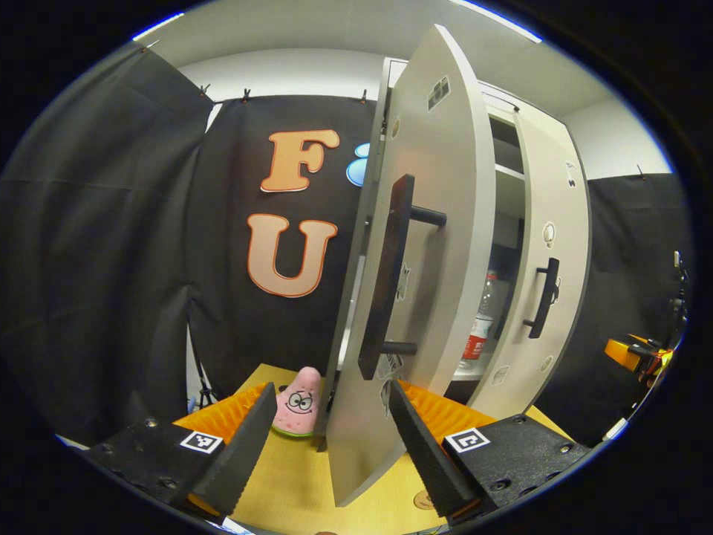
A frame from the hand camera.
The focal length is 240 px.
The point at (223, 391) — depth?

86.3 cm

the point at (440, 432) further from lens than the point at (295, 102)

Nope

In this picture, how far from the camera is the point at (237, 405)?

9.6 cm

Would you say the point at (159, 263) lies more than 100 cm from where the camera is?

Nope

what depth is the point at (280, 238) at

83.4 cm

